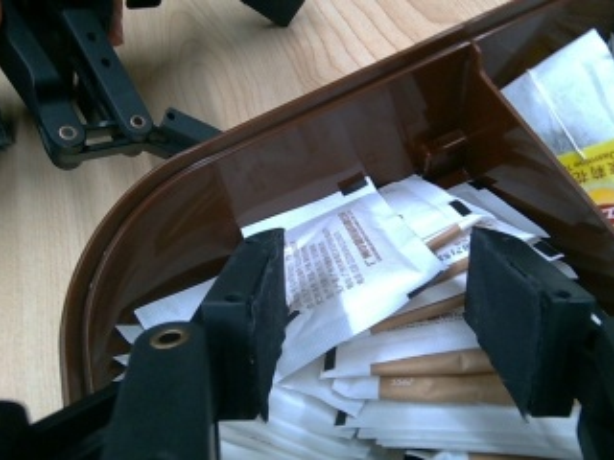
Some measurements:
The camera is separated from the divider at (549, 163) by 10.2 centimeters.
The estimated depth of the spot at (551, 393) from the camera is 6.4 centimeters.
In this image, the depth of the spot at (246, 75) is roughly 21.6 centimeters.
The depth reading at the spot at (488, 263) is 7.9 centimeters.
